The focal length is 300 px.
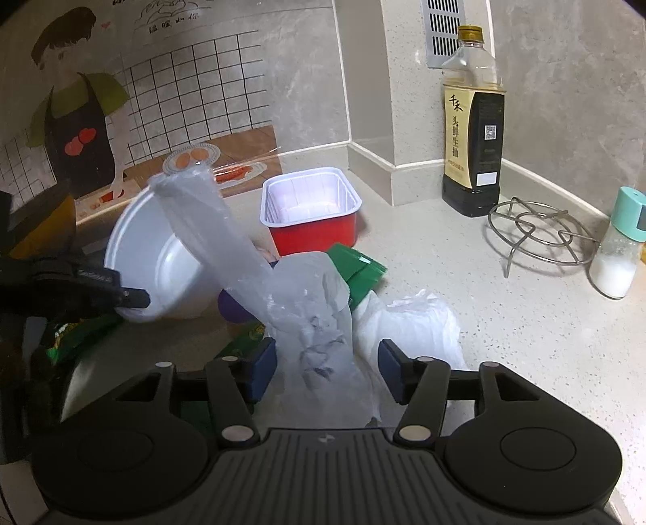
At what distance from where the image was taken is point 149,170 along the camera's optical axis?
0.49 m

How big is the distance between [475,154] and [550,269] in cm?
17.3

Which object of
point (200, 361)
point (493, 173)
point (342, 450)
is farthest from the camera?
point (493, 173)

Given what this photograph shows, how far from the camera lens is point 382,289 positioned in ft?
0.97

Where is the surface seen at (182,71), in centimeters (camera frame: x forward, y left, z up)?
(40.5, 26.0, 36.4)

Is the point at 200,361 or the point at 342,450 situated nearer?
the point at 342,450

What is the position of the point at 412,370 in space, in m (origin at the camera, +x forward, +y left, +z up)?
(0.093, -0.029, -0.032)

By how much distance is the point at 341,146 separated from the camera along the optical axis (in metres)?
0.56

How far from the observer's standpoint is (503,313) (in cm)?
24.3

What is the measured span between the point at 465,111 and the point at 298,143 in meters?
0.34

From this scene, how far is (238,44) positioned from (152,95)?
183 mm

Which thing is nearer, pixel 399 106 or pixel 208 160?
pixel 399 106

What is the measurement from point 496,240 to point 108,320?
1.590 feet

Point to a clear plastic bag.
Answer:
(298, 306)

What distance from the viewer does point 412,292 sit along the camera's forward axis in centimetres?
28.5

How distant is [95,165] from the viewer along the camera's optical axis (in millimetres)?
441

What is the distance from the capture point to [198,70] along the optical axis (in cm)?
41.4

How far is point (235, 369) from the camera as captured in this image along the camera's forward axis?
0.09 metres
